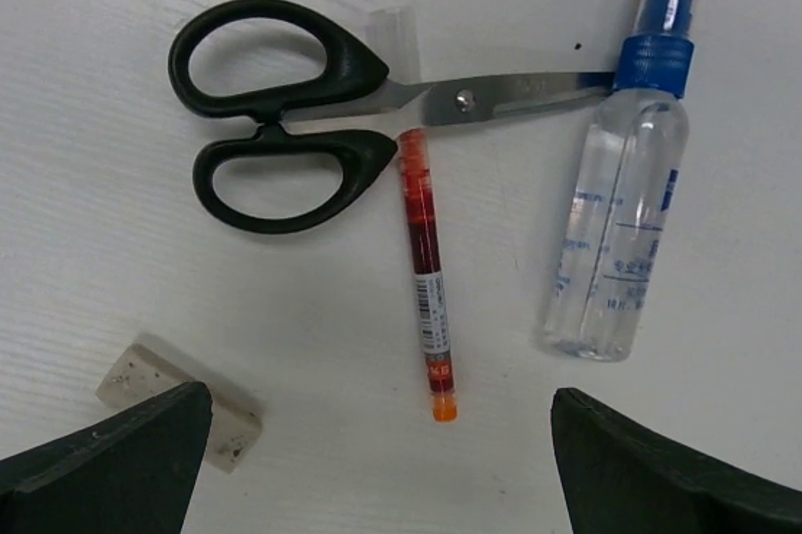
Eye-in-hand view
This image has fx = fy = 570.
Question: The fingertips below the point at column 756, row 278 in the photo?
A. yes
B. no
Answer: A. yes

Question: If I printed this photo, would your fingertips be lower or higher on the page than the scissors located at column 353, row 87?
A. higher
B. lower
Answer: B. lower

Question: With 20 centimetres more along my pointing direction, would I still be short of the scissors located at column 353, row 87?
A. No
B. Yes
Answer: A. No

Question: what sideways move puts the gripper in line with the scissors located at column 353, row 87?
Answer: 0.8 centimetres to the left.

